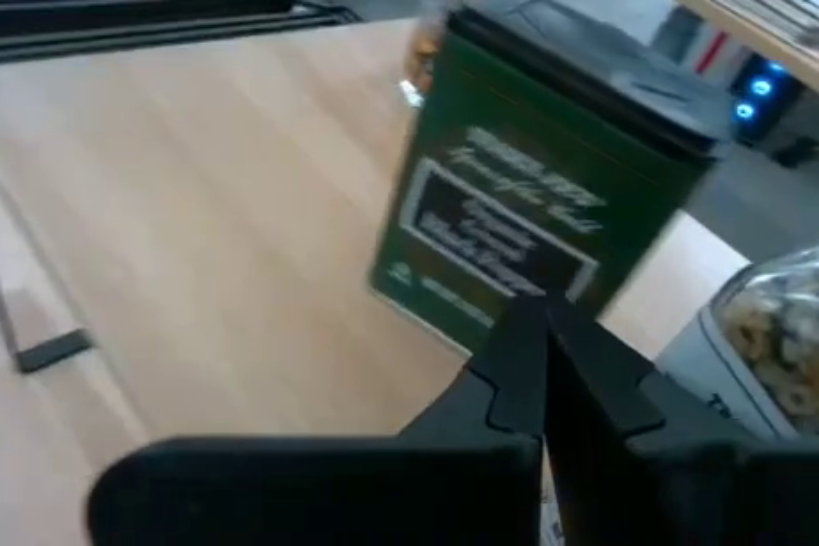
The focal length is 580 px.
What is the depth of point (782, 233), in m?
2.185
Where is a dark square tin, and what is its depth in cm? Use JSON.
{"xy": [532, 199], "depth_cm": 12.0}
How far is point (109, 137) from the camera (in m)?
0.172
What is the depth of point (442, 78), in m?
0.118
